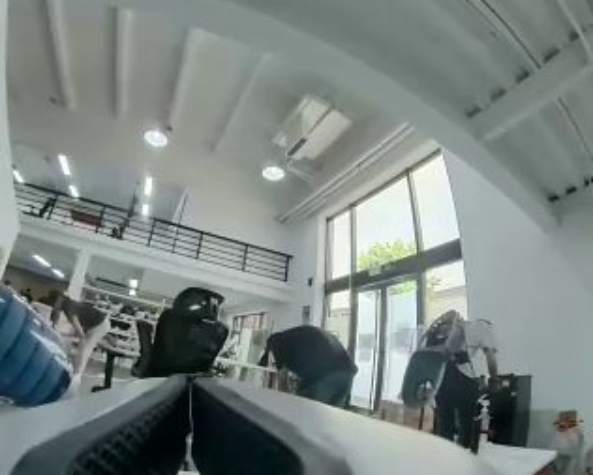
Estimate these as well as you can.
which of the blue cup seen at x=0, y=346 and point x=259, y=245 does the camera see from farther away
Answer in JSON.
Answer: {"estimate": "point x=259, y=245"}
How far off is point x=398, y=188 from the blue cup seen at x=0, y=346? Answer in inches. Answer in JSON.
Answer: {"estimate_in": 247.6}
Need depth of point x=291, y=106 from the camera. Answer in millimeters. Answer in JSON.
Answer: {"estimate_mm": 5980}
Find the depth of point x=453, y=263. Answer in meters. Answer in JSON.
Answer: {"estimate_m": 4.562}
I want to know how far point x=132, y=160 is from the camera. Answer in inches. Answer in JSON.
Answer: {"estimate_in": 233.6}
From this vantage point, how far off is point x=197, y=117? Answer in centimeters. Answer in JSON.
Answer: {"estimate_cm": 624.3}
